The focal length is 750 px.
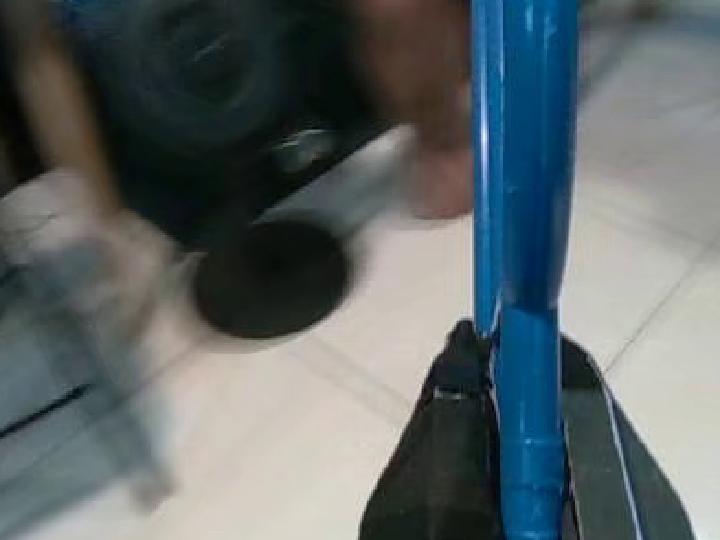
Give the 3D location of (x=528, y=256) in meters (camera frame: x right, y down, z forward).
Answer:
(0.015, -0.001, 0.066)

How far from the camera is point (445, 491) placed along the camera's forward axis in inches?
2.84

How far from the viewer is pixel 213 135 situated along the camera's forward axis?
3.443ft

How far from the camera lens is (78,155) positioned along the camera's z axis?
1113mm

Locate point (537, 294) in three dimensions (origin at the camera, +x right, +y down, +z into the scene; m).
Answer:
(0.016, 0.002, 0.068)

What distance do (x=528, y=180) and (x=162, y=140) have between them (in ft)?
3.310

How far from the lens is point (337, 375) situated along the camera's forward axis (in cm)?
114.0

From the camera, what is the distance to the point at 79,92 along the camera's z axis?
3.557 feet

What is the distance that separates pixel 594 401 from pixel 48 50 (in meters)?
1.073

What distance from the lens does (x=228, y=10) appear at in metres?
1.014

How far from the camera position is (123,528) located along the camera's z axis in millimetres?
1031

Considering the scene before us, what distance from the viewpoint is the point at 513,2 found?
6.1cm

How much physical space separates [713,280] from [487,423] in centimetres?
119.5

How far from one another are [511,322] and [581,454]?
0.054 feet

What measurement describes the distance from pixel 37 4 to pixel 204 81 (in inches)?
8.74

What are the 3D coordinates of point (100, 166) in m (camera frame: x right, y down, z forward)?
(-0.379, -0.155, 1.153)

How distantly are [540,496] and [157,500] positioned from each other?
105.4cm

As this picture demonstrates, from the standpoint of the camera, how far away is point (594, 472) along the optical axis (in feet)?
0.239
